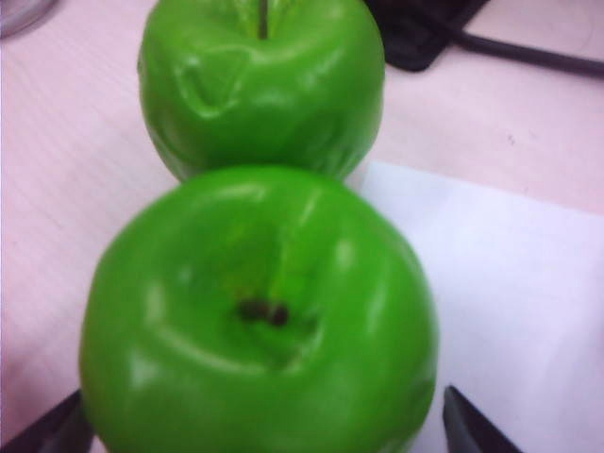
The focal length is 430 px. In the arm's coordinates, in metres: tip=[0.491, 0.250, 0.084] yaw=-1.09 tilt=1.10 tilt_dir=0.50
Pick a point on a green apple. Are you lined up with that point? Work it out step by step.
Green apple: at (250, 80)
Where the gripper would land if lowered straight down: (267, 392)
Offset right in the image ≈ -0.006 m
Offset up in the image ≈ 0.070 m
Image right, in the arm's axes = (cos(yaw), sin(yaw)) = (cos(-1.09), sin(-1.09)) = (0.462, -0.887)
Image up, in the arm's axes = (-sin(yaw), cos(yaw)) = (0.887, 0.462)
Move = offset right · image right + offset up · image up = -0.006 · (0.462, -0.887) + 0.070 · (0.887, 0.462) = (0.059, 0.038) m
Goal = tip + move = (0.491, 0.250) + (0.059, 0.038) = (0.550, 0.288) m
Distance to move = √(0.059² + 0.038²) = 0.070 m
Lined up (within 0.02 m)? 0.070 ≥ 0.02, so no
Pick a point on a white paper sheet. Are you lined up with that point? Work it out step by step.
White paper sheet: at (512, 261)
Where the gripper would land if lowered straight down: (267, 392)
Offset right in the image ≈ 0.080 m
Offset up in the image ≈ 0.054 m
Image right, in the arm's axes = (cos(yaw), sin(yaw)) = (cos(-1.09), sin(-1.09)) = (0.462, -0.887)
Image up, in the arm's axes = (-sin(yaw), cos(yaw)) = (0.887, 0.462)
Move = offset right · image right + offset up · image up = 0.080 · (0.462, -0.887) + 0.054 · (0.887, 0.462) = (0.085, -0.046) m
Goal = tip + move = (0.491, 0.250) + (0.085, -0.046) = (0.576, 0.204) m
Distance to move = √(0.085² + (-0.046)²) = 0.097 m
Lined up (within 0.02 m)? 0.097 ≥ 0.02, so no
